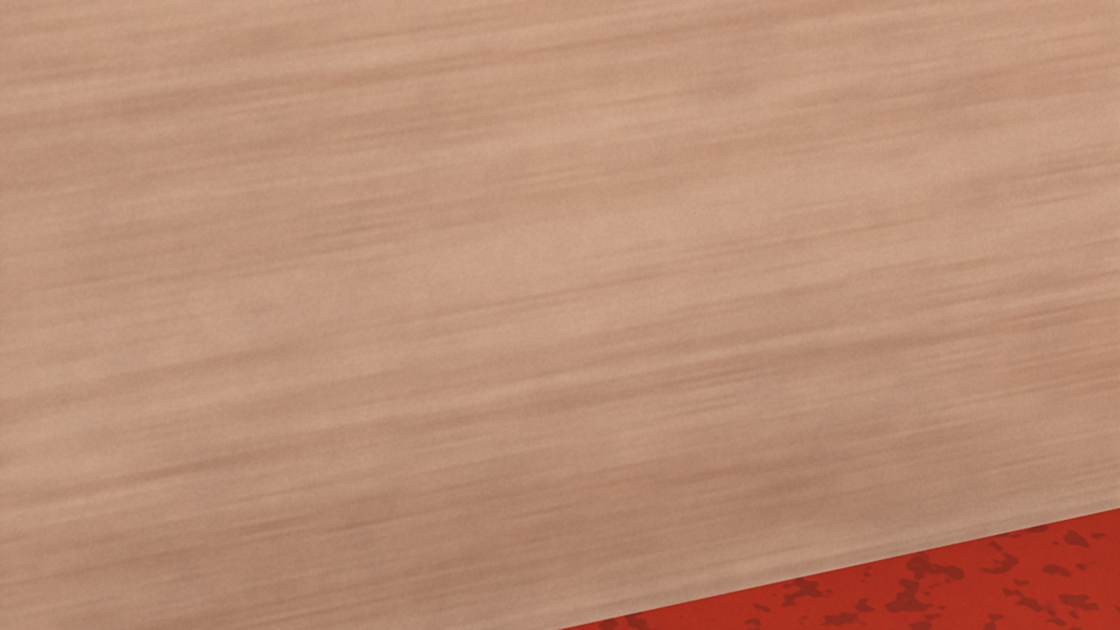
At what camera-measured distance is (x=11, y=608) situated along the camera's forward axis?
579 mm

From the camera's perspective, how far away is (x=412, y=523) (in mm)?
605

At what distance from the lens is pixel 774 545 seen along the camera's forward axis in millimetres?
643

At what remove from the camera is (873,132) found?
1.973ft

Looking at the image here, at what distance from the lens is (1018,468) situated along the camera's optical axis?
2.162ft

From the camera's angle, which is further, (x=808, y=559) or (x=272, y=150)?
(x=808, y=559)

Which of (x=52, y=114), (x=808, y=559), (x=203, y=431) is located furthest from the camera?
(x=808, y=559)

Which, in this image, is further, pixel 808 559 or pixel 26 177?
pixel 808 559

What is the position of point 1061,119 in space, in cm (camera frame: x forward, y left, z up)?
(61.8, -9.8, 3.8)

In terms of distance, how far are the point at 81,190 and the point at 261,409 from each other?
6.0 cm

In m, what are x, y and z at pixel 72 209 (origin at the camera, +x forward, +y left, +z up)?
(0.543, 0.083, 0.018)

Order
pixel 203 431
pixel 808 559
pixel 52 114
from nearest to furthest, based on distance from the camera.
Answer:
pixel 52 114 → pixel 203 431 → pixel 808 559

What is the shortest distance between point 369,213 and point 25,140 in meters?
0.066

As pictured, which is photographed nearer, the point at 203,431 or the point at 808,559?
the point at 203,431

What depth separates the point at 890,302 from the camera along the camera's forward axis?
62.4cm

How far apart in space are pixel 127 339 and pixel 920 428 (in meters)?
0.172

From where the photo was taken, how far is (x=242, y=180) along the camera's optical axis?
0.553m

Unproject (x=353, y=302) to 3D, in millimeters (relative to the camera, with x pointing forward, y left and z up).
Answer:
(575, 37, 2)

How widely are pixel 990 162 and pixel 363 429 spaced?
13.3 centimetres

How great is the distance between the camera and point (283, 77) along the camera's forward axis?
546mm

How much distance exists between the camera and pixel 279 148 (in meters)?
0.553

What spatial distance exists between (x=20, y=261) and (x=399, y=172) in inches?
2.72
